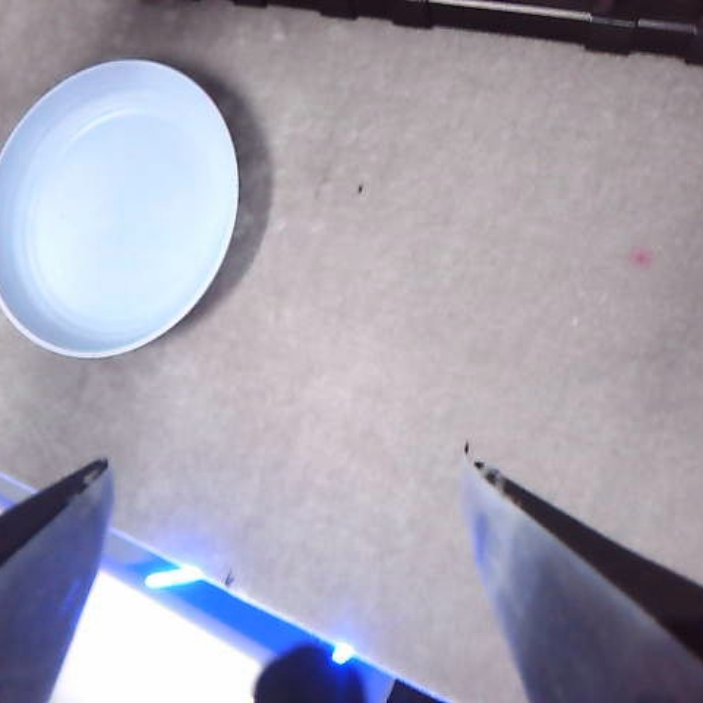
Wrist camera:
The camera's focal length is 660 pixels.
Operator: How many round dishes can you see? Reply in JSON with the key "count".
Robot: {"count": 1}
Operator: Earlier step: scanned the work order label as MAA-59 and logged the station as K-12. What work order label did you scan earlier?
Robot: The work order label I scanned was MAA-59.
Operator: does the blue plate at pixel x=110, y=205 fall within 80 cm of gripper tips
Robot: yep
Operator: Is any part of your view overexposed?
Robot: Yes, the lower left area is washed out to bright white with blue glare around it.
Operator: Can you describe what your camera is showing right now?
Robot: A pale blue round dish sits on a greyish-beige surface, with my two gripper fingers at the bottom and a bright blue-and-white object between them at the lower left.
